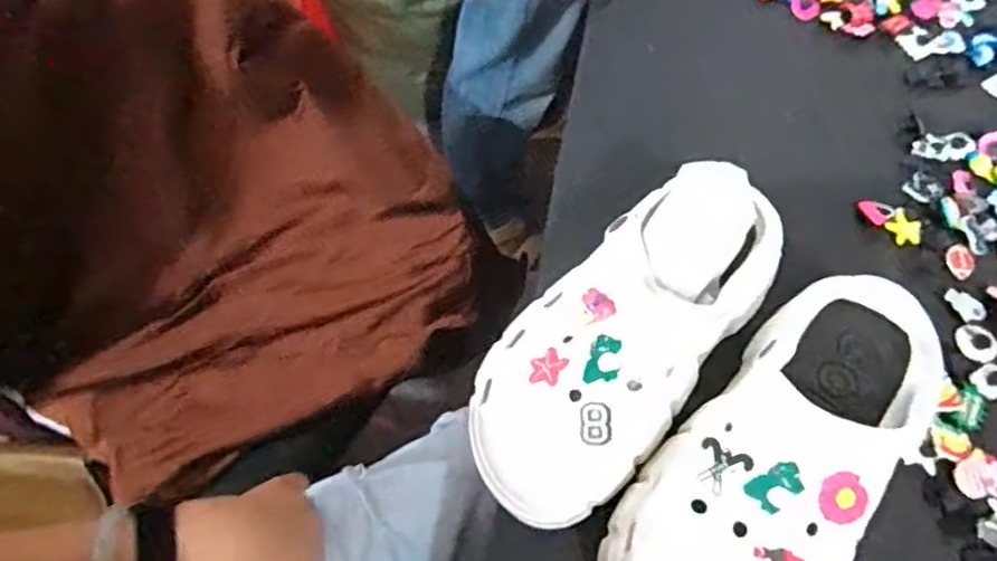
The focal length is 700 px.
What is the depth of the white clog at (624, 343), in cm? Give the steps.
Edges: (752, 184), (492, 494)
Physical size ≈ 24.9 cm
Size in pixels = sqrt((752 - 492)^2 + (494 - 184)^2) = 405 px
Distance = focal length * physical size / size in pixels = 700 * 24.9 / 405 = 43.0 cm
